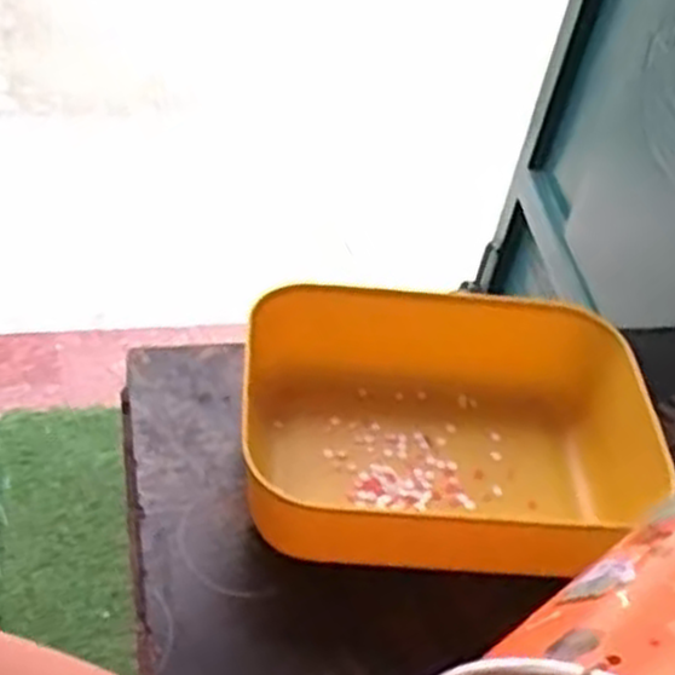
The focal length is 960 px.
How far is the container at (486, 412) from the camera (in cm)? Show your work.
Edges: (240, 422), (669, 448)
Actual span ≈ 20.8 cm
Span in the image = √((669 − 240)² + (448 − 422)²) = 430 px
Depth = focal length × actual span ÷ span in the image = 960 × 20.8 ÷ 430 = 46.4 cm
